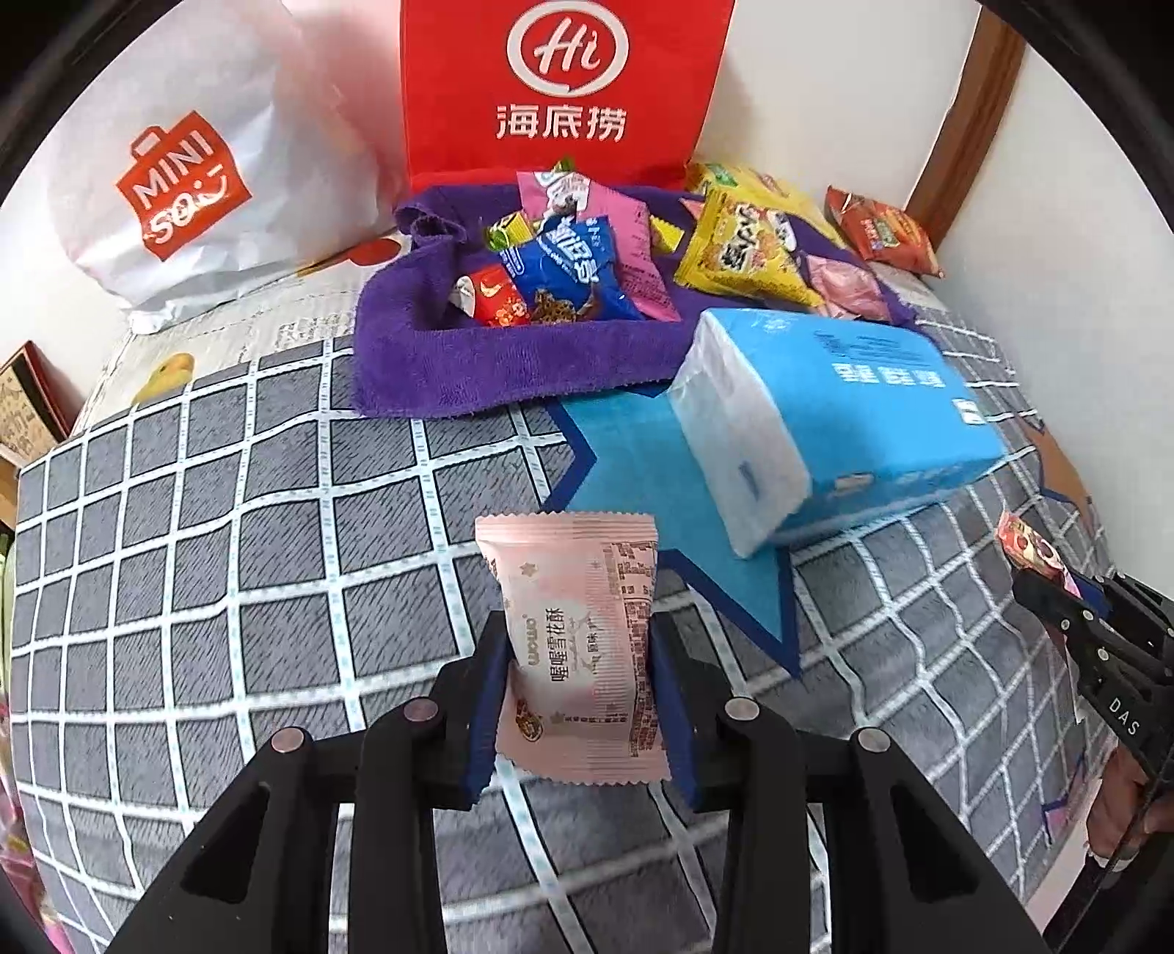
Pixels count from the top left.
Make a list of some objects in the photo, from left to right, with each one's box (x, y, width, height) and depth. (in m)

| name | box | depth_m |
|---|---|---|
| purple towel | [354, 185, 400, 233] | 0.159 |
| small red snack packet | [469, 262, 61, 65] | 0.198 |
| yellow snack bag | [485, 211, 51, 40] | 0.189 |
| blue snack bag | [498, 216, 145, 108] | 0.174 |
| yellow snack bag | [649, 215, 36, 39] | 0.229 |
| blue tissue pack | [668, 309, 337, 247] | 0.128 |
| yellow snack bag | [674, 186, 150, 121] | 0.219 |
| yellow snack bag | [685, 161, 162, 87] | 0.334 |
| small red snack packet | [826, 186, 118, 91] | 0.379 |

